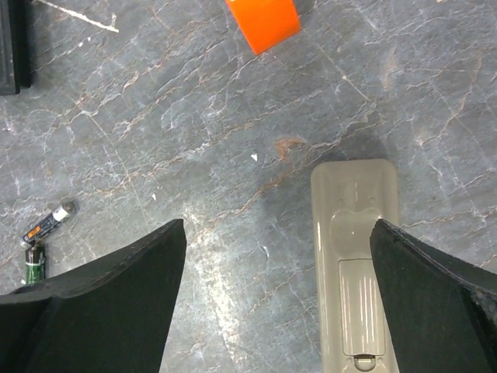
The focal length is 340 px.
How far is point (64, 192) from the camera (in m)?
0.229
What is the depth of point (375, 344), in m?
0.190
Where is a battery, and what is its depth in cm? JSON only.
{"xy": [62, 213], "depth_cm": 22.0}
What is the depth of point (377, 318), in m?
0.190
